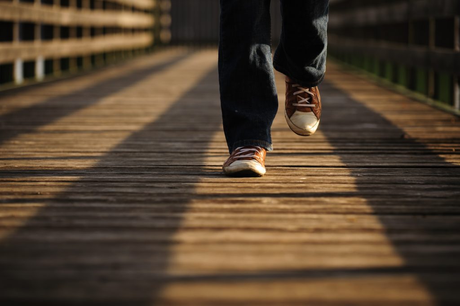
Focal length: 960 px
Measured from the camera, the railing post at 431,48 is 4.20 meters away.
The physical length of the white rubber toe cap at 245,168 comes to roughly 0.10 meters.
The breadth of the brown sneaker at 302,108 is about 0.10 meters.
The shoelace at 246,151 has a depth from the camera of 2.45 meters.
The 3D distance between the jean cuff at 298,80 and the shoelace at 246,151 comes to 0.30 meters.
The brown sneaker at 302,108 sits 2.63 meters from the camera.
